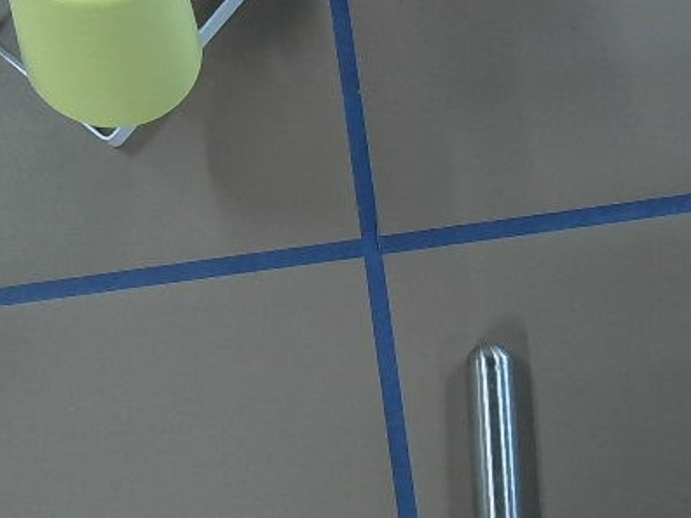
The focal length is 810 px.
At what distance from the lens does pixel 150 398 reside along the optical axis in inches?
16.90

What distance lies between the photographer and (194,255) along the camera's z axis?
0.437m

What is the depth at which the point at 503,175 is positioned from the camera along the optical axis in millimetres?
430

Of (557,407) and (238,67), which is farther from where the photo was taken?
(238,67)

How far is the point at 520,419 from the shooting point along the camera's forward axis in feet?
1.357

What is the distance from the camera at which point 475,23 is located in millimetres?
441

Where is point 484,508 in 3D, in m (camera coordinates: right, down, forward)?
(0.069, 0.125, 0.396)

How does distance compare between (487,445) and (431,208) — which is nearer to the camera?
(487,445)

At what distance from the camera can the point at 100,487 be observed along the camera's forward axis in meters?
0.426

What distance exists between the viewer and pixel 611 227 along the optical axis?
42.2cm

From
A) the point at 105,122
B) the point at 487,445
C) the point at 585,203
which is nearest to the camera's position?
the point at 105,122

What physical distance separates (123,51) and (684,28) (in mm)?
293

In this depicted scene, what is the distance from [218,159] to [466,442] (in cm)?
19.9

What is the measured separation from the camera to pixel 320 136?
44.0cm

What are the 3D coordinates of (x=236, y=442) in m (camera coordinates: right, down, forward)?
(-0.057, 0.096, 0.423)

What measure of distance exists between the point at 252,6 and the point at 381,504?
0.276m

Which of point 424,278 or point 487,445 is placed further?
point 424,278

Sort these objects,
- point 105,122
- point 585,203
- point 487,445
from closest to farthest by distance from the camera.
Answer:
1. point 105,122
2. point 487,445
3. point 585,203

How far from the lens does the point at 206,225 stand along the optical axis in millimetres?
438

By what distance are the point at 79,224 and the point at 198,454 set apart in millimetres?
138

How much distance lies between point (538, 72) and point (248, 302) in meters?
0.197

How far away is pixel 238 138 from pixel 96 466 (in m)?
0.189

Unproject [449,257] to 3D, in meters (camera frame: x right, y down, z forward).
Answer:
(0.055, -0.001, 0.427)
